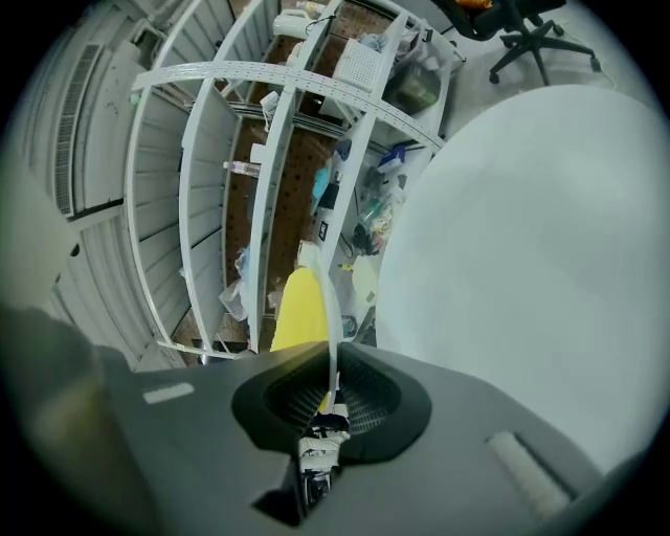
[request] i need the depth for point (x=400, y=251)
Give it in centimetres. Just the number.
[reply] 26.5
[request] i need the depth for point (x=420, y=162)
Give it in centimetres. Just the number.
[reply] 79.7
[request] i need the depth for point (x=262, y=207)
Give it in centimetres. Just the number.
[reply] 71.0
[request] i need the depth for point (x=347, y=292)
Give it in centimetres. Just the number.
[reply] 148.9
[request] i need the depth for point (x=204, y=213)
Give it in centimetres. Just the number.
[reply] 84.5
